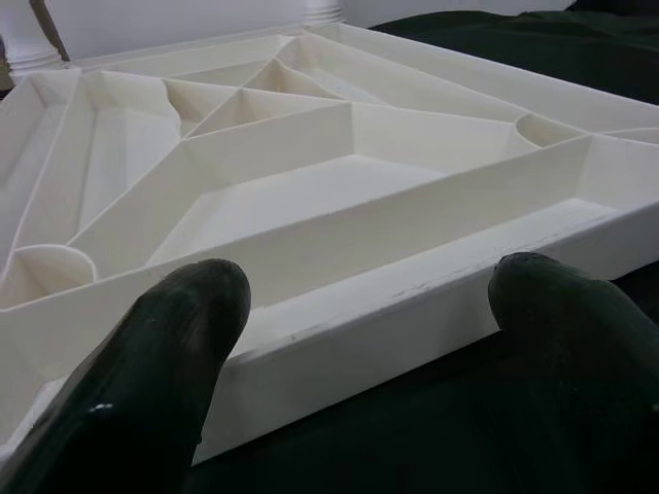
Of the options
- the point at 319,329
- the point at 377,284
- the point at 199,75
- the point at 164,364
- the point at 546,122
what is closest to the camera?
the point at 164,364

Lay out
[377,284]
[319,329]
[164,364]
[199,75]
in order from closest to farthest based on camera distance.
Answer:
[164,364] → [319,329] → [377,284] → [199,75]

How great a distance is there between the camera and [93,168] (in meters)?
0.27

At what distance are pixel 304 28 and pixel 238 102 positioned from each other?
0.846ft

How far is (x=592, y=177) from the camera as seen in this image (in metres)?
0.19

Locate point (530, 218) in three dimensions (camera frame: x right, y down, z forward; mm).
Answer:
(86, -12, 184)

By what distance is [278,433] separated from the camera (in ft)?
0.39

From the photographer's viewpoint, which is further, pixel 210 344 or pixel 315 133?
pixel 315 133

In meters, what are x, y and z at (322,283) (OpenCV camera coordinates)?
(-0.004, 0.014, 0.158)

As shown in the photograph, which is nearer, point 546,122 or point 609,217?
point 609,217

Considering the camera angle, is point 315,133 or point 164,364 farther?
point 315,133

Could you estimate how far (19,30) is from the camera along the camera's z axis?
0.39 metres

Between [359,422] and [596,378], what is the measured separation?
71mm

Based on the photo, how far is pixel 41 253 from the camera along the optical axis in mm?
141

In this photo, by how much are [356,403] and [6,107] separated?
1.135ft

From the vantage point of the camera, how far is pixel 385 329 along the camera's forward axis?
0.11 m

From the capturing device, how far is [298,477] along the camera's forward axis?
0.356 feet

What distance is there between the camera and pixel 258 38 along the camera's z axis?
462 millimetres

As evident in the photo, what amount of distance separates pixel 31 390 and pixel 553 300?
0.14m

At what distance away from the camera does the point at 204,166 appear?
0.747 feet

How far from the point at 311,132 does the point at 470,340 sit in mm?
160

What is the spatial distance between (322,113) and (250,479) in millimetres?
196

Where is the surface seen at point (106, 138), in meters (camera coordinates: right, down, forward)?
(-0.176, -0.083, 0.320)
